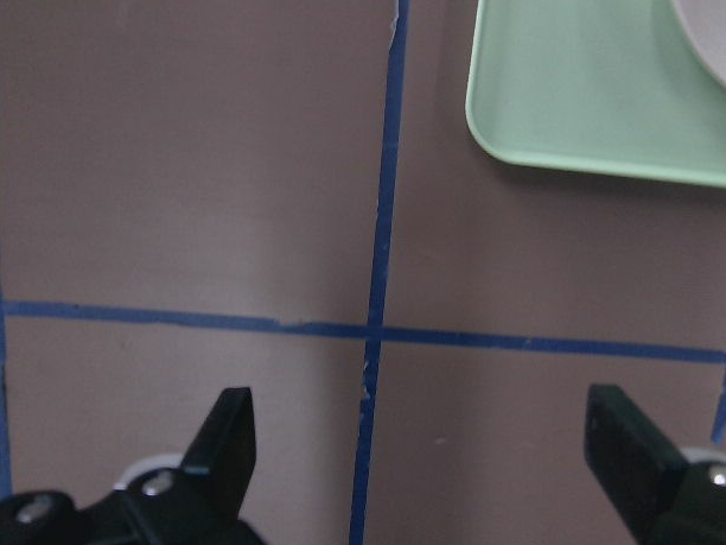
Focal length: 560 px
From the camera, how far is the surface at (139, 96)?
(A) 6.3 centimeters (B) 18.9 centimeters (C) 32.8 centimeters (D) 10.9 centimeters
C
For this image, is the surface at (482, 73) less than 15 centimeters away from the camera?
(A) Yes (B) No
B
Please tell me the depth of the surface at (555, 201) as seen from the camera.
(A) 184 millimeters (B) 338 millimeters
B
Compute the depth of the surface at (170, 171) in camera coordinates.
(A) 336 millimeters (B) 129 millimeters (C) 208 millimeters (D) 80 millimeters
A
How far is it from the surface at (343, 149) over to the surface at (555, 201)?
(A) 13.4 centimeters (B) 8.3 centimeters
A
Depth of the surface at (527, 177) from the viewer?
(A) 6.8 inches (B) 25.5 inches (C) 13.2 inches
C
